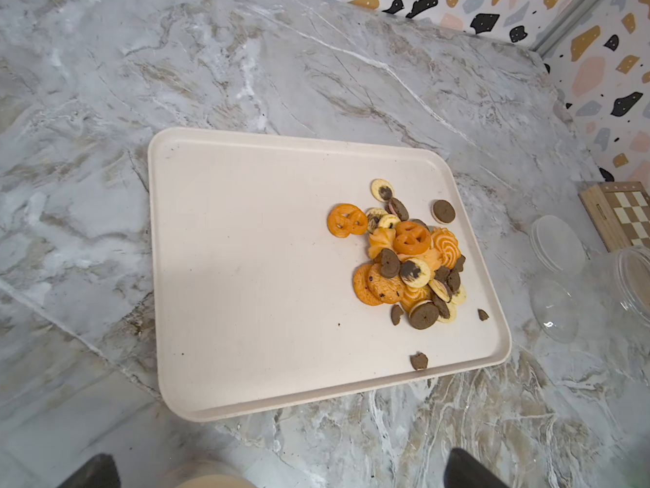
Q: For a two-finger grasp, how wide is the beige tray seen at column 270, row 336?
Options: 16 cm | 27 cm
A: 27 cm
